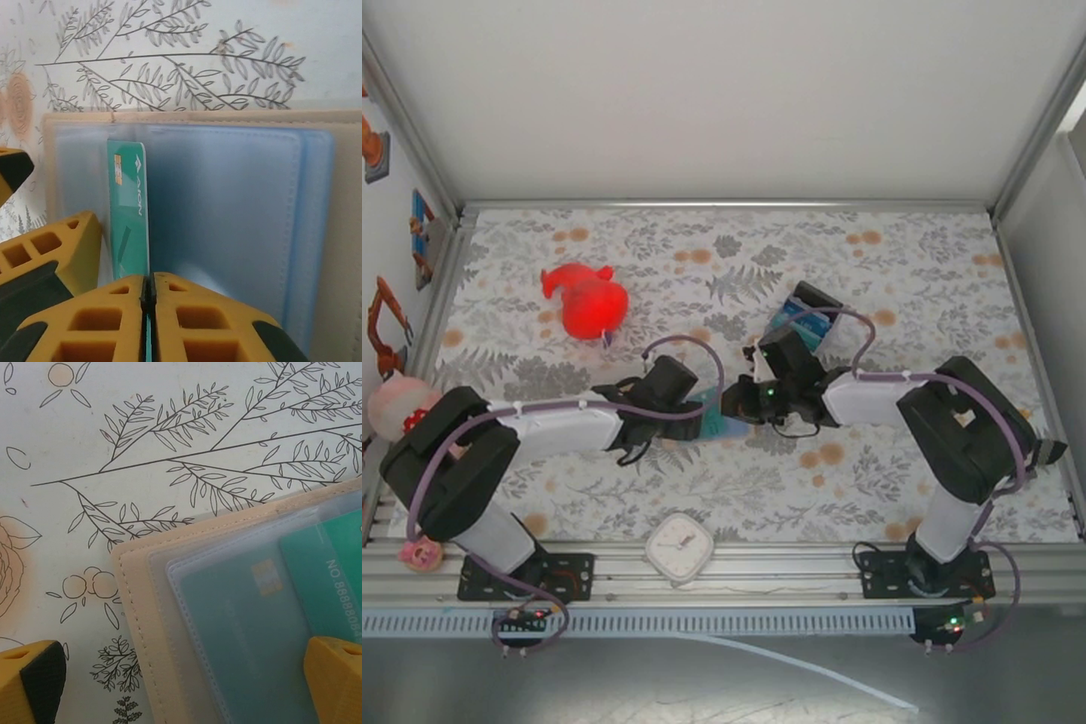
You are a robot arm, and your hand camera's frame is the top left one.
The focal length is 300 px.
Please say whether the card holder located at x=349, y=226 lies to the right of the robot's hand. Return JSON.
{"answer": true}
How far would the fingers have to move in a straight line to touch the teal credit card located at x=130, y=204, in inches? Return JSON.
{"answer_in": 1.1}
